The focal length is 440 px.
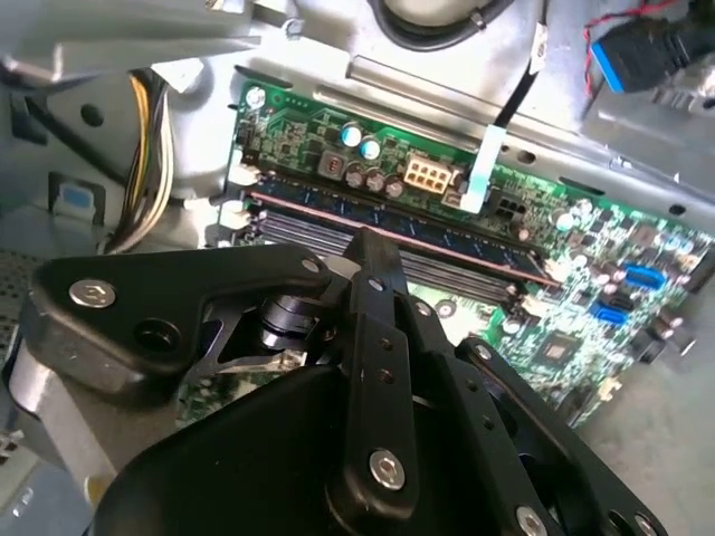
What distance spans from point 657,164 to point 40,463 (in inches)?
8.32

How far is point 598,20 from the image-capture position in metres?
0.183

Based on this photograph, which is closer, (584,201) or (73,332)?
(73,332)

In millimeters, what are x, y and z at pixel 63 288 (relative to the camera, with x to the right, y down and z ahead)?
(-45, 3, 67)

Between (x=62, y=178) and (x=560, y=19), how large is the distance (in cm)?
23.9

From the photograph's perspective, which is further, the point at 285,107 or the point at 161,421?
the point at 285,107

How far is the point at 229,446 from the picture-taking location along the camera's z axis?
2.49 inches

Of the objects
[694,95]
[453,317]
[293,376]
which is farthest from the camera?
[453,317]

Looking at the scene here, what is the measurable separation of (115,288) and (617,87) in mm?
177

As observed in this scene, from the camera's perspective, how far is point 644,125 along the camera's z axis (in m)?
0.162

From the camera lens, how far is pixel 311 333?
0.363 feet

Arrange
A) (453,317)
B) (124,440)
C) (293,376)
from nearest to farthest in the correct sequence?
(124,440) < (293,376) < (453,317)

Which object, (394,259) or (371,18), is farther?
(371,18)

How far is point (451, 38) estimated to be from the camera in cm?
18.1

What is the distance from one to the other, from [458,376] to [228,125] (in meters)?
0.161

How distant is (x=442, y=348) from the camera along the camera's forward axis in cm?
10.8

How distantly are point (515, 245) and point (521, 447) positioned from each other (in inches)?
5.27

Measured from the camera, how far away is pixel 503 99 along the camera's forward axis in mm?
201

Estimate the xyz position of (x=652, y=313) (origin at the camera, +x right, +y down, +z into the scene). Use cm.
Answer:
(16.1, 2.5, 23.8)

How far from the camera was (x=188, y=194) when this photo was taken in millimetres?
213

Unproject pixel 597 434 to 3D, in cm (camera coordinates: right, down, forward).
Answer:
(14.8, 10.3, 26.9)

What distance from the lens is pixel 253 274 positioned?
0.314 ft

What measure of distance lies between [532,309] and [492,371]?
4.67 inches
